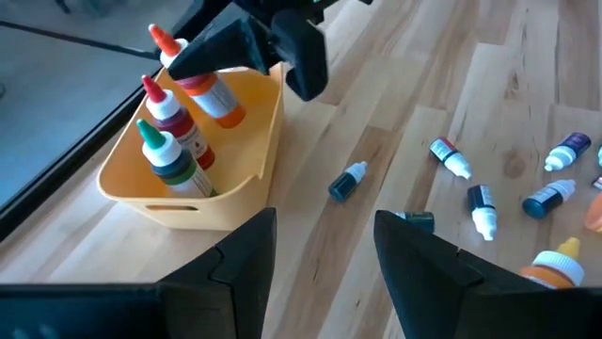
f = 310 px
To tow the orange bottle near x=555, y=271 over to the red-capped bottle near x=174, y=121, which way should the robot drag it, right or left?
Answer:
Left.
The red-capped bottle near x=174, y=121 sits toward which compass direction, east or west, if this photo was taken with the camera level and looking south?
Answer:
East.
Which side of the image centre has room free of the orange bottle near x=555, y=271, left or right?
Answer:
Left.
